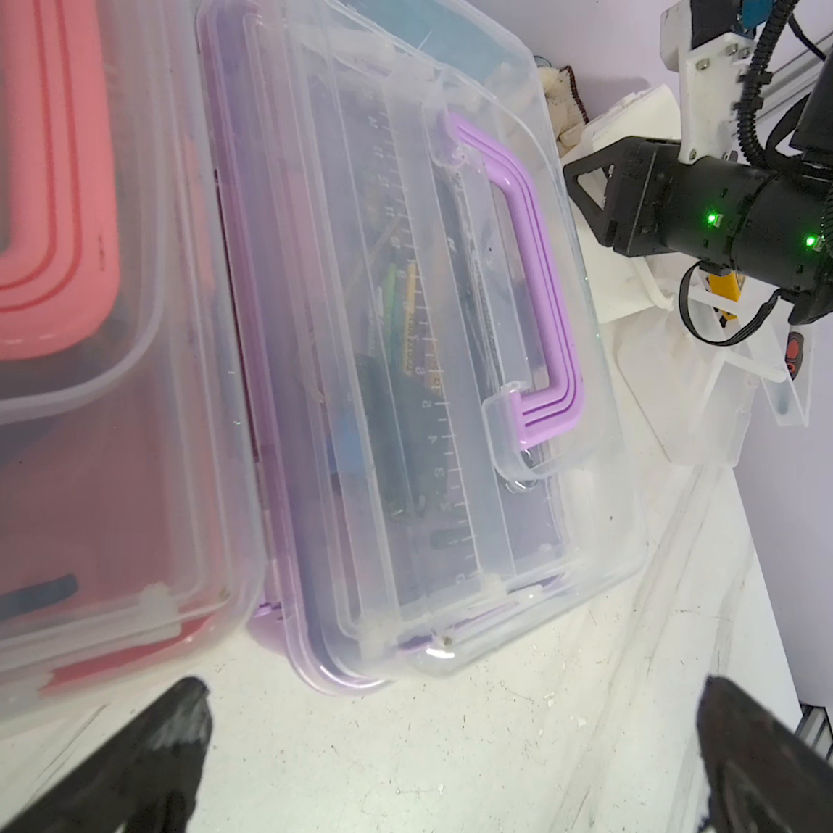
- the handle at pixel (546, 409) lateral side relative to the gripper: Right
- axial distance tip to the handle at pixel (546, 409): 11.4 cm
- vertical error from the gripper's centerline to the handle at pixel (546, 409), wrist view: Up: 0.7 cm
